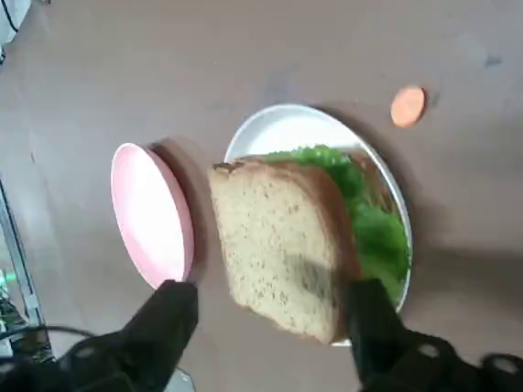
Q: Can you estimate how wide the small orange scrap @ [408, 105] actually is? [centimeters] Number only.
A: 2.1
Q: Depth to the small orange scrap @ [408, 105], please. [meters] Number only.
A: 0.206
